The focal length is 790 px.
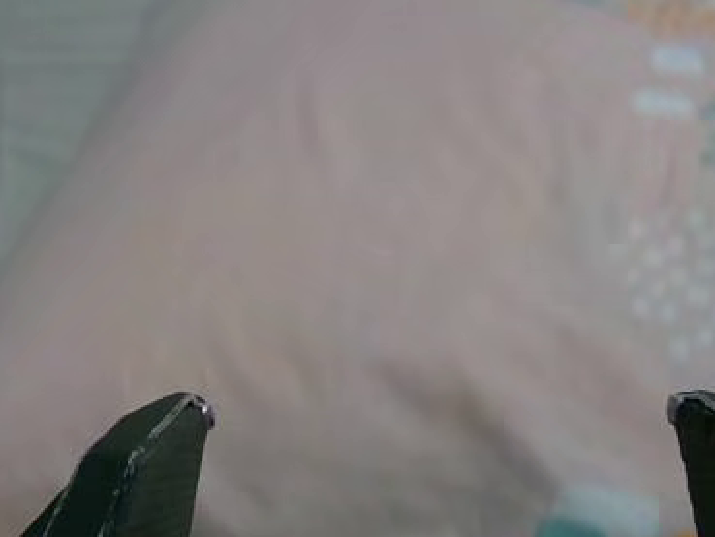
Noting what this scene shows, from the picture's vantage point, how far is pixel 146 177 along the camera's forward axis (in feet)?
1.115

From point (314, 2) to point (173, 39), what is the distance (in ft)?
0.241

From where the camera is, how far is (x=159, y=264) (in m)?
0.305

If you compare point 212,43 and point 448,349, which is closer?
point 448,349

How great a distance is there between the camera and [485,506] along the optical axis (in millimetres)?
269

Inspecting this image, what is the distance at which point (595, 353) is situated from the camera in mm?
269

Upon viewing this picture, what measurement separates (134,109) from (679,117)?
0.794ft

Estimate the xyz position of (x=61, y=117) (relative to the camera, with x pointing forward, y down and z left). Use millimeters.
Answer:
(641, -117, 232)

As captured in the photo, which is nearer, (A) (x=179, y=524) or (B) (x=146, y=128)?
(A) (x=179, y=524)

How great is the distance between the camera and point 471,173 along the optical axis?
0.317 metres

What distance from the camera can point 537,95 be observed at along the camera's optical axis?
0.340 meters

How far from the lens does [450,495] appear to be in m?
0.271

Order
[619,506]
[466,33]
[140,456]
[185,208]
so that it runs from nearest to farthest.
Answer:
1. [140,456]
2. [619,506]
3. [185,208]
4. [466,33]

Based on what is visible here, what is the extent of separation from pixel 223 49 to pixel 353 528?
0.232m

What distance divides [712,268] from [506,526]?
119mm

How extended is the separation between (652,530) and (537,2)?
0.256 metres

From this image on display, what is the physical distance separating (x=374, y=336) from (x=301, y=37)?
0.169 metres

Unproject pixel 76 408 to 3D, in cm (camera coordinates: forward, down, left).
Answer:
(28.1, 5.0, 9.9)

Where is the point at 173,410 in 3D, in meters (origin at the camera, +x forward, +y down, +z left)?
(0.100, 0.018, 0.023)

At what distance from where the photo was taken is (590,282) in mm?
283

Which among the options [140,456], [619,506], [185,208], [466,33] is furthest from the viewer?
[466,33]

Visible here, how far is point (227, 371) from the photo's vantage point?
0.280 m
